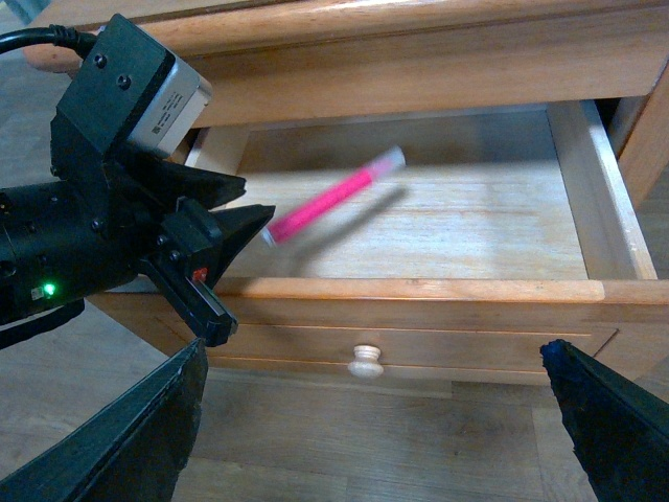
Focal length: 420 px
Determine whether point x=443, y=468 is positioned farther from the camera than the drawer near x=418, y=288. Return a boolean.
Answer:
true
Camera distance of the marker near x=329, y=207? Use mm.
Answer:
Approximately 346 mm.
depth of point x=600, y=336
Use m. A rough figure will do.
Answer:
0.24 m.
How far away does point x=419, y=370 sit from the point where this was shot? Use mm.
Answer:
Maybe 320 mm.
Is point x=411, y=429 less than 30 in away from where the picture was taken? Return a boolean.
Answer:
true
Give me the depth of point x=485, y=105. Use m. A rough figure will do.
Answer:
I'd say 0.29 m.
